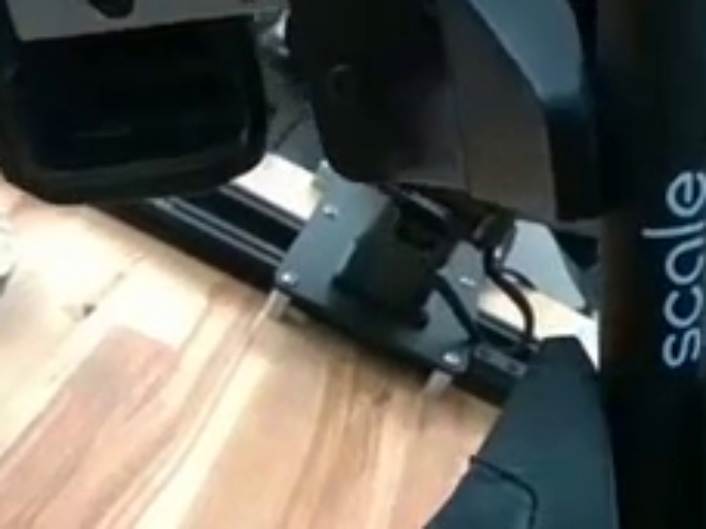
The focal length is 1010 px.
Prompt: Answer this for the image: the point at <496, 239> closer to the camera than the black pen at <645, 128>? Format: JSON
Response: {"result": false}

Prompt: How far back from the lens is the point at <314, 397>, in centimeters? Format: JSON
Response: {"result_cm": 56.6}

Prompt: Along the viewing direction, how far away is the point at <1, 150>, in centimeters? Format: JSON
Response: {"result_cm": 16.8}

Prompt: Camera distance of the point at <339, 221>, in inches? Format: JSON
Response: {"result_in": 27.0}

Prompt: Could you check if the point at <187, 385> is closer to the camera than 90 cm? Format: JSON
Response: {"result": true}

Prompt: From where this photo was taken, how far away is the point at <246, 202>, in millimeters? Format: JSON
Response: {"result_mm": 670}

